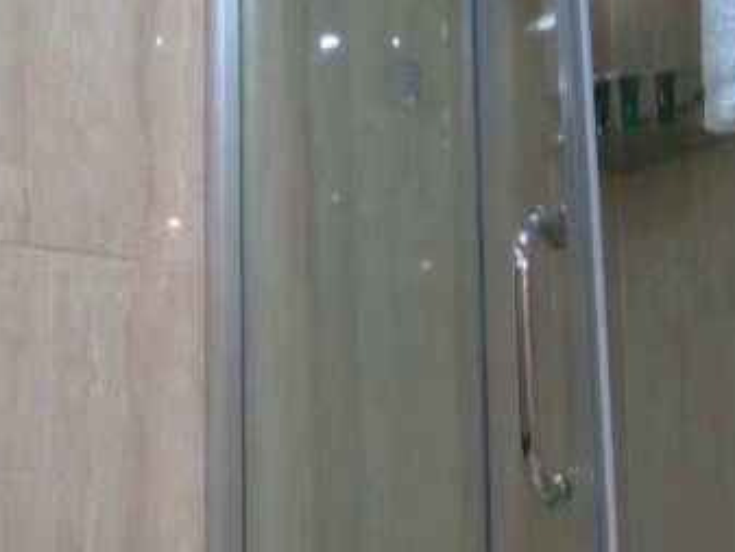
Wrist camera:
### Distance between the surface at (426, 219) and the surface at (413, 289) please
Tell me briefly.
roughly 1.8 inches

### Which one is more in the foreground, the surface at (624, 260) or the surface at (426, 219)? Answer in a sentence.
The closer one is the surface at (426, 219).

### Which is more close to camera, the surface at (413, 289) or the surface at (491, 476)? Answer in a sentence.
It looks like the surface at (491, 476) is nearer.

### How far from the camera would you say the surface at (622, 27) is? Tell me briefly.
Roughly 52.5 inches from the viewpoint.

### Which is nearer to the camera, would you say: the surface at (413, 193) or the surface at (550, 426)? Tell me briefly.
The surface at (550, 426), by the look of it.

